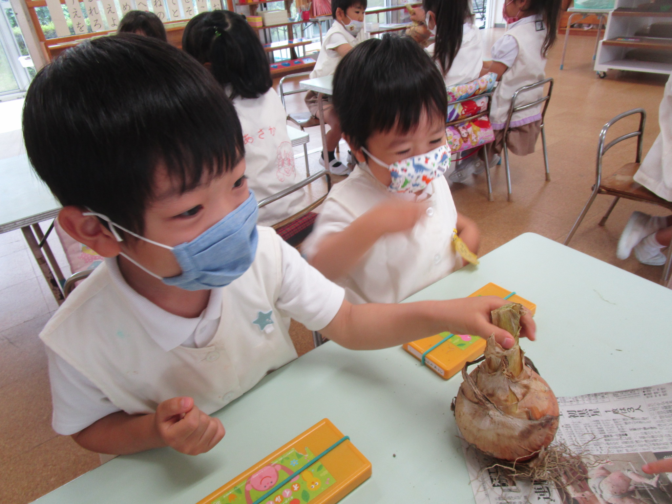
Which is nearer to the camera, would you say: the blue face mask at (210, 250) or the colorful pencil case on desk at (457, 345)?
The blue face mask
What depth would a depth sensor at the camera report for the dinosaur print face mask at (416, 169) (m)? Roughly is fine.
~0.67 m
